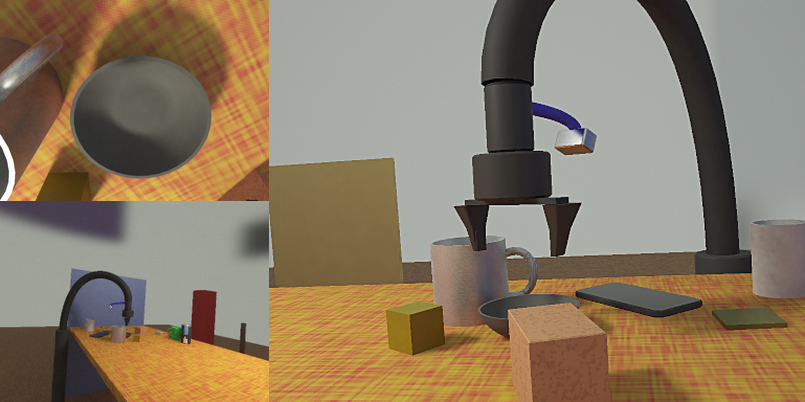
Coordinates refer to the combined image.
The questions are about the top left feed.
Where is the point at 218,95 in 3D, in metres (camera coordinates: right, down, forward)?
(0.073, -0.005, 0.208)

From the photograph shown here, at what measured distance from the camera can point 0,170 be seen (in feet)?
0.58

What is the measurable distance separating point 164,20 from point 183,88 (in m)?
0.05

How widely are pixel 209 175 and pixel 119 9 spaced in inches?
7.19

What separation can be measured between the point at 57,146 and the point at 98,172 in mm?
50

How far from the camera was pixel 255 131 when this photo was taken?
22.4 centimetres

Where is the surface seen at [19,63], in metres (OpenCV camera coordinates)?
(-0.055, -0.018, 0.116)

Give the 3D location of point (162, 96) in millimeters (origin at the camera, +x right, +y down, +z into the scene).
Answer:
(24, -3, 204)

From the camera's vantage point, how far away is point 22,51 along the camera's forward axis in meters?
0.17

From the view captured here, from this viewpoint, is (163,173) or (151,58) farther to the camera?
(163,173)

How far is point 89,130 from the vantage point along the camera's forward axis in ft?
0.66

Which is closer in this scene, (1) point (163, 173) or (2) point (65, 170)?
(1) point (163, 173)

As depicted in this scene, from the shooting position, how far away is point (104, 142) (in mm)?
212

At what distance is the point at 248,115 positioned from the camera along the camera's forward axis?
0.710 ft

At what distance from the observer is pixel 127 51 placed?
0.19 m

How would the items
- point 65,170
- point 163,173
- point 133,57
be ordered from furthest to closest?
point 65,170 → point 163,173 → point 133,57

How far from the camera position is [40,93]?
0.16m

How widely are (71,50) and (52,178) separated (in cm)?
12.9

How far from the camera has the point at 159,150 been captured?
21.6 centimetres

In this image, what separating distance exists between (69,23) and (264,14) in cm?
14.8

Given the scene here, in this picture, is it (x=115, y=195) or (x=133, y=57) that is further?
(x=115, y=195)

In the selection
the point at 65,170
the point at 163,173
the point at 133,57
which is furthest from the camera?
the point at 65,170

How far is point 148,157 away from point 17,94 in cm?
12.4
